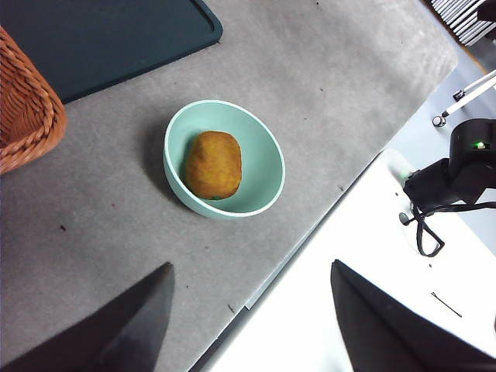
Q1. Assuming the gripper stays put, which way should the yellow-brown fruit be moved to align with it? Answer left or right.
A1. right

Q2. For the bowl at (268, 167) to reach the location of the yellow-brown fruit at (213, 163), what distances along the camera's left/right, up/down and forward/back are needed? [centimetres]
A2. left by 5.2 cm, then up by 0.1 cm, then back by 4.0 cm

